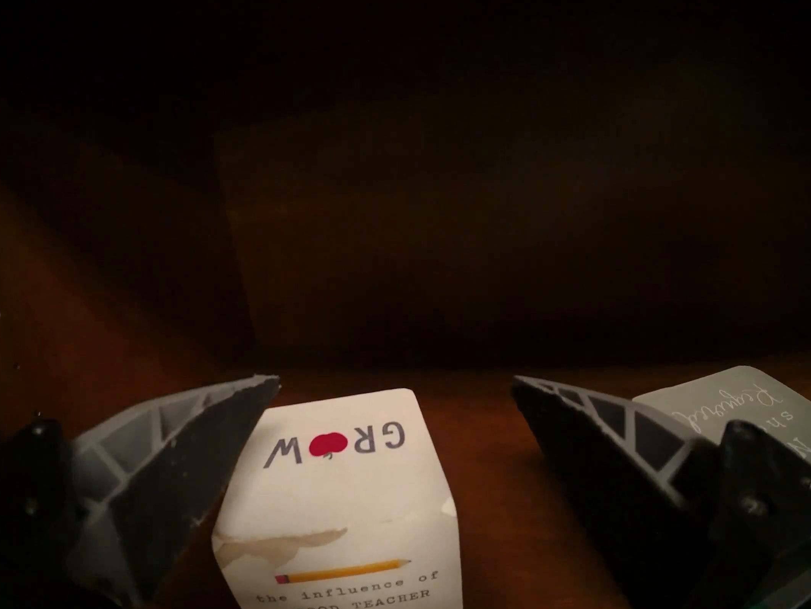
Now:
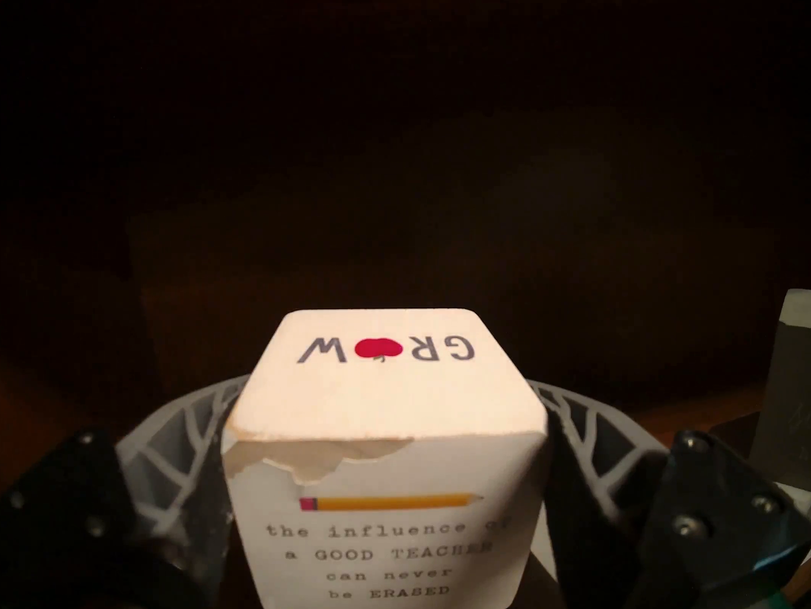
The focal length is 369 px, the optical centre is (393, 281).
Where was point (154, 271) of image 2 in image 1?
[243, 191]
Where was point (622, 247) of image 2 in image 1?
[748, 178]
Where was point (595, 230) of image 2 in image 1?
[722, 156]
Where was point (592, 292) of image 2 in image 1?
[715, 226]
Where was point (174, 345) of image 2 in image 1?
[261, 268]
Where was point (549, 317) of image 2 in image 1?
[668, 251]
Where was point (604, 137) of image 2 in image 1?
[730, 56]
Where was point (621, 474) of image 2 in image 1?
on the gripper
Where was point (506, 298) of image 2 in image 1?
[623, 227]
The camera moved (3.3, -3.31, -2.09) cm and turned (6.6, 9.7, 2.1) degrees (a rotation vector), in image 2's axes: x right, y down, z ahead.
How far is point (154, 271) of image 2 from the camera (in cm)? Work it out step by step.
Match in image 1: (243, 191)
Lens distortion: too large to triangulate
Estimated depth ≈ 36.5 cm
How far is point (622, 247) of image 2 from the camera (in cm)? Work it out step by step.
Match in image 1: (748, 178)
Lens distortion: too large to triangulate
Estimated depth ≈ 35.0 cm
